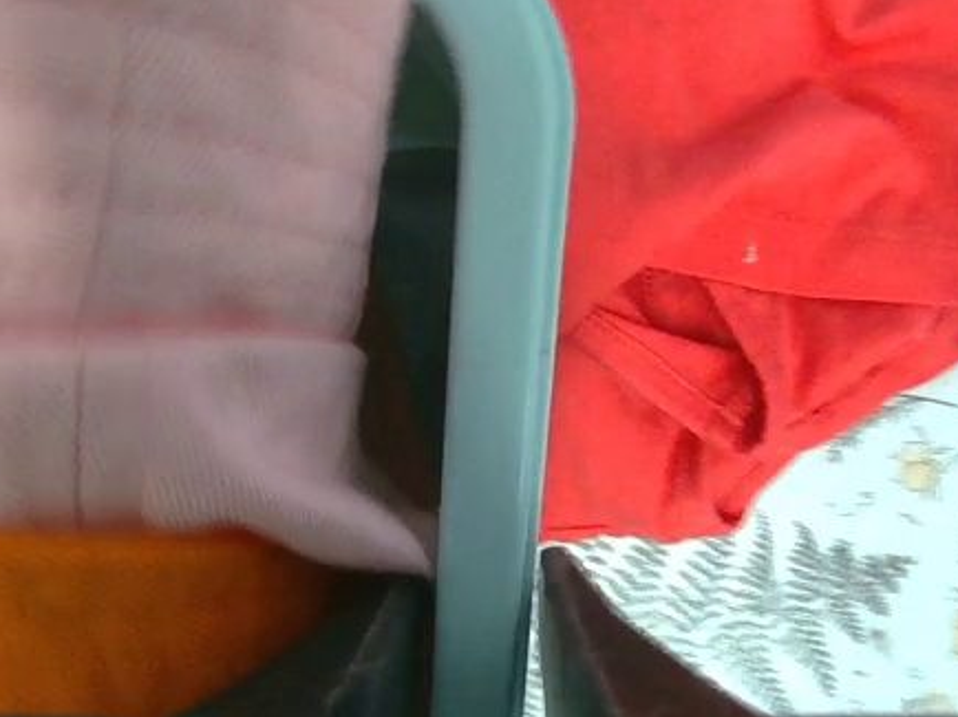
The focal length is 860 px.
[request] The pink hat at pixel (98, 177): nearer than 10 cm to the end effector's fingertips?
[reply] Yes.
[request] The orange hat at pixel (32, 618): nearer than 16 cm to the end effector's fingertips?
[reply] Yes.
